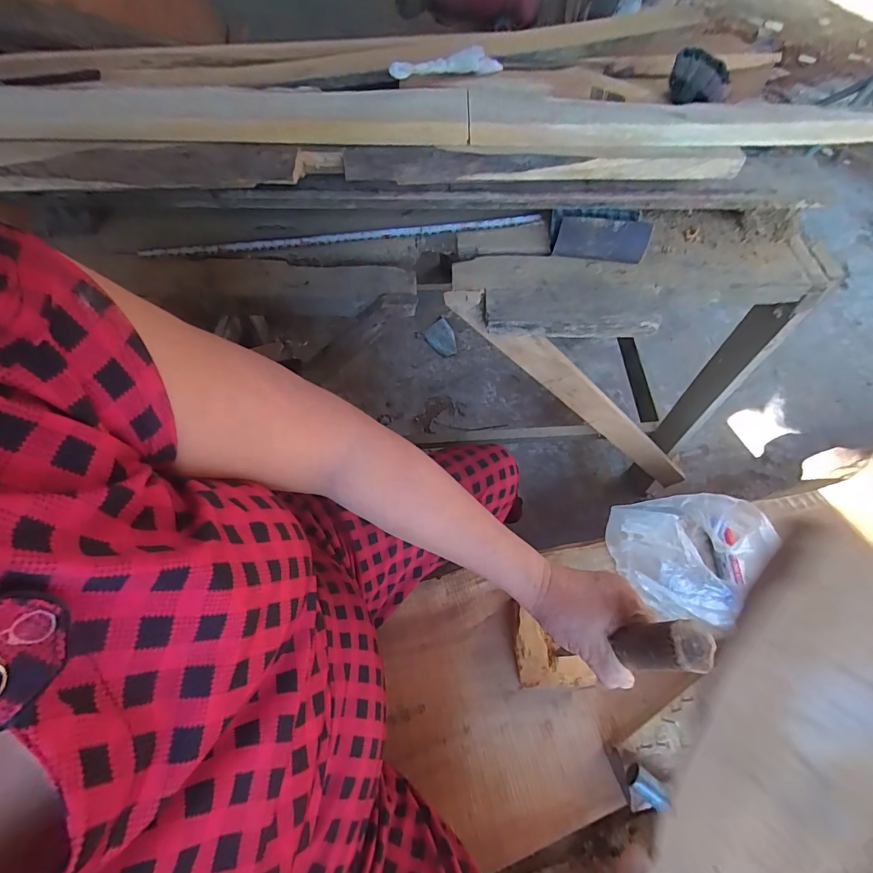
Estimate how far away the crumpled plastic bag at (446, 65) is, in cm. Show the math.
Endpoints: (387, 70), (501, 63)
Real size ≈ 11.4 cm
Size in the image = sqrt((501 - 387)^2 + (70 - 63)^2) = 114 px
Focal length ≈ 430 px
Depth = focal length * real size / size in the image = 430 * 11.4 / 114 = 43.0 cm
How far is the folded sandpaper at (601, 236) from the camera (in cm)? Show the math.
Endpoints: (550, 228), (650, 237)
Real size ≈ 11.6 cm
Size in the image = sqrt((650 - 550)^2 + (237 - 228)^2) = 100 px
Depth = focal length * real size / size in the image = 430 * 11.6 / 100 = 49.9 cm
